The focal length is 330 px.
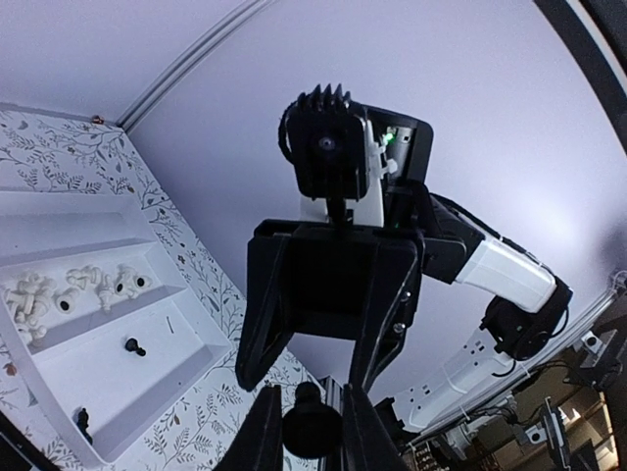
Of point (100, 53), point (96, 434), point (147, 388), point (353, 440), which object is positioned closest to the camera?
point (353, 440)

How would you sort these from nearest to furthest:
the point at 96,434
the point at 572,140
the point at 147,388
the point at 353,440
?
the point at 353,440, the point at 96,434, the point at 147,388, the point at 572,140

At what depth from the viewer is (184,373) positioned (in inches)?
14.15

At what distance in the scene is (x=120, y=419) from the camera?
0.242 m

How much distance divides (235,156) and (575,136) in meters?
0.752

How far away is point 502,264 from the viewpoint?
0.299 m

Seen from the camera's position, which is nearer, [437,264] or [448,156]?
[437,264]

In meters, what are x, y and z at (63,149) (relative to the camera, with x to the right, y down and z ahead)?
(-0.370, -0.121, 0.396)

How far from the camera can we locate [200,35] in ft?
1.904

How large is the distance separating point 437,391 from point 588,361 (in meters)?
0.552

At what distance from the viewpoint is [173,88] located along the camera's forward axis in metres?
0.638

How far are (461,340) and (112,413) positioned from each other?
2.223 ft

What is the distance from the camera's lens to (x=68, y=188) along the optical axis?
1.207 ft

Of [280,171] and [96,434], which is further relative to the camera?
[280,171]

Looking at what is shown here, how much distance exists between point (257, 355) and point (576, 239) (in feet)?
2.592

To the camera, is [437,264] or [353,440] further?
[437,264]

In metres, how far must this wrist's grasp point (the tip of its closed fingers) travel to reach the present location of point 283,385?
0.492

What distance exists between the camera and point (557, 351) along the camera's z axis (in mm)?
634

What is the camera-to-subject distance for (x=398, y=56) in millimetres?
588

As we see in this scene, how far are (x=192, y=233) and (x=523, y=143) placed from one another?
27.54 inches

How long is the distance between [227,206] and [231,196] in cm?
2.2

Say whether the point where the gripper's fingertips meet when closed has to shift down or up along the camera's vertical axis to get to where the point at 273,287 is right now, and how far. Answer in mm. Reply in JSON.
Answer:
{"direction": "up", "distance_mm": 25}

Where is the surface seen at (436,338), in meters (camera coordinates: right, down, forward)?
(0.275, 0.234, 0.672)

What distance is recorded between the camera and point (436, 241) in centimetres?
24.8

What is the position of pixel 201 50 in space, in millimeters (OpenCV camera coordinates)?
(-227, -374, 602)

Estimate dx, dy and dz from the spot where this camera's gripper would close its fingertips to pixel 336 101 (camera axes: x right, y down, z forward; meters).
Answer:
(0.010, -0.105, 0.038)

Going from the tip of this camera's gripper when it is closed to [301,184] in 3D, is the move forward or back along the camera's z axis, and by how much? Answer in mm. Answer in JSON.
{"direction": "forward", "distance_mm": 69}
